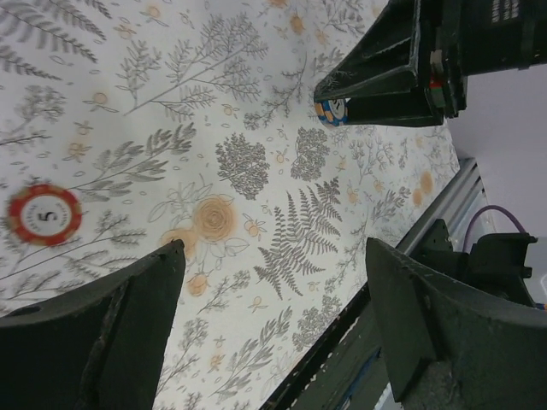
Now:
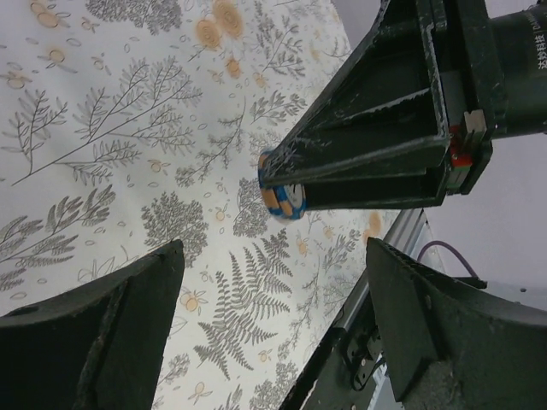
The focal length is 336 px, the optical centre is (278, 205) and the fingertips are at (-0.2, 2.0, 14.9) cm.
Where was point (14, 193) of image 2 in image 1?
[125, 122]
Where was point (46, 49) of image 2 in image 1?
[146, 6]
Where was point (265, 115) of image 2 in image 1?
[324, 70]
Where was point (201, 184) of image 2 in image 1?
[264, 129]
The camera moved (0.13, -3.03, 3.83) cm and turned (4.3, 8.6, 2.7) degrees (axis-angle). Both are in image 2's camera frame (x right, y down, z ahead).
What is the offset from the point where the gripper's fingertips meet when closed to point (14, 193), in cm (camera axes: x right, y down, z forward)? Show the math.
In image 1: (125, 122)
Lens distortion: small
Without the rotation = (125, 122) rotated by (-4.3, -8.6, -2.7) degrees = (59, 151)
Shift in x = 59 - 14 = 45 px
Pixels from centre = 59 - 278 = -219 px
Depth = (focal length · move right - pixels from centre · move ahead) / shift = (336 · 0.13 - (-219) · 3.83) / 45 = (43.68 - (-838.77)) / 45 = 882.45 / 45 = 19.6 cm
Right of the camera ≈ -15.6 cm
Down from the camera ≈ -0.7 cm
From the fingertips = (right, down, depth) - fingertips = (-15.6, -0.7, 19.6) - (-0.2, 2.0, 14.9) = (-15.4, -2.7, 4.7) cm
Between the fingers? no
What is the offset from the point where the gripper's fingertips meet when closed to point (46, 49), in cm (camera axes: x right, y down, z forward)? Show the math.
In image 1: (146, 6)
Lens distortion: small
Without the rotation = (146, 6) rotated by (-4.3, -8.6, -2.7) degrees = (81, 33)
Shift in x = 81 - 46 = 35 px
Pixels from centre = 81 - 278 = -197 px
Depth = (focal length · move right - pixels from centre · move ahead) / shift = (336 · 0.13 - (-197) · 3.83) / 35 = (43.68 - (-754.51)) / 35 = 798.19 / 35 = 22.8 cm
Right of the camera ≈ -16.0 cm
Down from the camera ≈ -10.7 cm
From the fingertips = (right, down, depth) - fingertips = (-16.0, -10.7, 22.8) - (-0.2, 2.0, 14.9) = (-15.8, -12.7, 7.9) cm
Between the fingers? no
